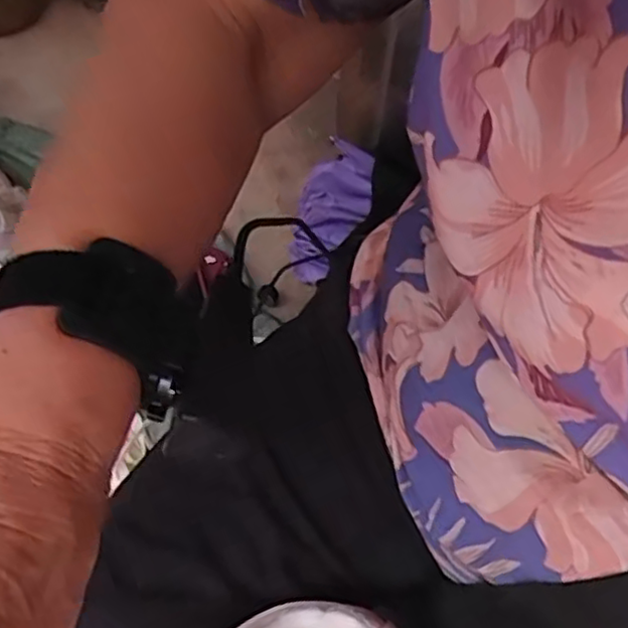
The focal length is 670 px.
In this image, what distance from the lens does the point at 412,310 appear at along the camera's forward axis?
1.066ft

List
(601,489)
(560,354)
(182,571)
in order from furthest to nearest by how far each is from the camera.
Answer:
(182,571) → (601,489) → (560,354)

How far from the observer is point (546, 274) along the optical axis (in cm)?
21.3

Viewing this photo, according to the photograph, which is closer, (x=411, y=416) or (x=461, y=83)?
(x=461, y=83)

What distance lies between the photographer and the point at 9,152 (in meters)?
0.935

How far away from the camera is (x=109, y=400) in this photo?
217mm

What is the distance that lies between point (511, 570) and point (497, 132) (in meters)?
0.207

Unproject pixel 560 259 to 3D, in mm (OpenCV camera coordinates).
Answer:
(79, -18, 208)

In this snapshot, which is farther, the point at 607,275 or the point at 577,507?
the point at 577,507

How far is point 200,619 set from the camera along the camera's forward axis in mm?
346

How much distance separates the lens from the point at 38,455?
20.4cm

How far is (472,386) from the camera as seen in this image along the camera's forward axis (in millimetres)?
291

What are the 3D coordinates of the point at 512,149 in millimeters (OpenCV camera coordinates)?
(63, -52, 206)

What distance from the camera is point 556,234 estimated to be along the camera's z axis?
206mm

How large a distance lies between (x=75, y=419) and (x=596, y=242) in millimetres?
168

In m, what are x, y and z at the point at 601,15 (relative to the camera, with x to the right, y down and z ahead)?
(0.082, -0.085, 0.182)

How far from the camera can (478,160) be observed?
22.0 centimetres

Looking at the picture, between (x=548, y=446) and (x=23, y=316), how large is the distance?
0.200m

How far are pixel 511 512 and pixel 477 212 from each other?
13.7 centimetres

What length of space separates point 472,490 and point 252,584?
5.14 inches

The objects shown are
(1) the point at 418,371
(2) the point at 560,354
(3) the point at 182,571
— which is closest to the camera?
(2) the point at 560,354

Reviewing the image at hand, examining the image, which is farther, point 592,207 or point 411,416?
point 411,416

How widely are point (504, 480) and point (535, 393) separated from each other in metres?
0.047
